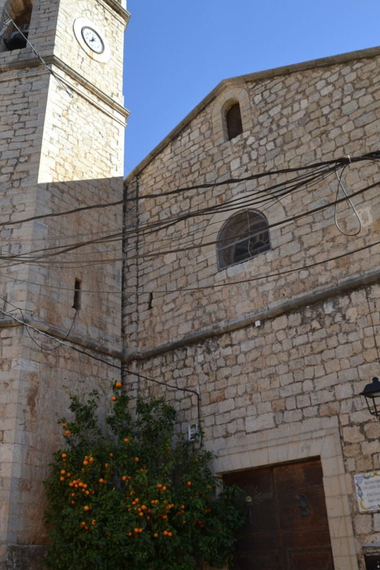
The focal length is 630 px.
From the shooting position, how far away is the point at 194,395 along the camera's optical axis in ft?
30.1

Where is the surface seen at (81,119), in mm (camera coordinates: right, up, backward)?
(-2037, 3117, -11741)

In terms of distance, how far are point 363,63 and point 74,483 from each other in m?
6.99

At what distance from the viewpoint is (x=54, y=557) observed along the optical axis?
759 cm

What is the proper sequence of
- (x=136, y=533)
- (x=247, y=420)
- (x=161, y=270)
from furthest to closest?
1. (x=161, y=270)
2. (x=247, y=420)
3. (x=136, y=533)

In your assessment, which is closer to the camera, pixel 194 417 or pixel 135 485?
pixel 135 485

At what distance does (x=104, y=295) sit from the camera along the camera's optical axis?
1057cm

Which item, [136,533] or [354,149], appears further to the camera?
[354,149]

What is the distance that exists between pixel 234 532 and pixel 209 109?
23.0 ft

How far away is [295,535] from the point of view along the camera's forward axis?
7.71 metres

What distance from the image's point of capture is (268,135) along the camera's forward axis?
32.7ft

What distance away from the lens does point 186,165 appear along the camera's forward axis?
11.1 m

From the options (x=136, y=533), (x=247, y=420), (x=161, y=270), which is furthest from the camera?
(x=161, y=270)

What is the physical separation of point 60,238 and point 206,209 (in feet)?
11.4

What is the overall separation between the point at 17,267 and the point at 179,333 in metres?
2.66

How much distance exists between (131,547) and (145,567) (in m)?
0.32

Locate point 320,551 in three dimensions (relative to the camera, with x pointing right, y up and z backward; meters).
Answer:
(1.51, -3.10, -7.44)

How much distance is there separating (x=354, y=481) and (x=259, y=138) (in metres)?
5.43

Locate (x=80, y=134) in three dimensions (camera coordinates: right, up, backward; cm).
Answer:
(-202, 277, -1152)

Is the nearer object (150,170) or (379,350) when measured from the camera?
(379,350)

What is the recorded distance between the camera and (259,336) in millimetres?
8737

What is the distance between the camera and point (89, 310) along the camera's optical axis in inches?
399

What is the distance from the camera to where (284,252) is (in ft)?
29.4
